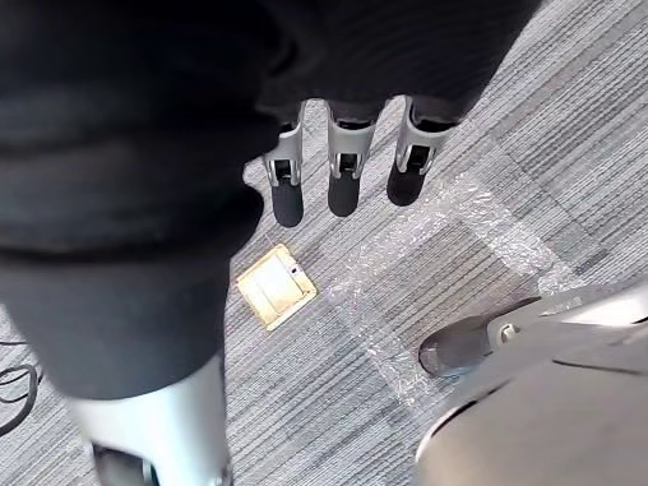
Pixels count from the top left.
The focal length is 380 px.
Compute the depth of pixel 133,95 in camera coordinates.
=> 4.7 centimetres
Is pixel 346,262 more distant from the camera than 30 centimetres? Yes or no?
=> Yes
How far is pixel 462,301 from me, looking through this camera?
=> 55.3 centimetres
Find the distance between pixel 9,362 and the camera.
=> 76.7 centimetres
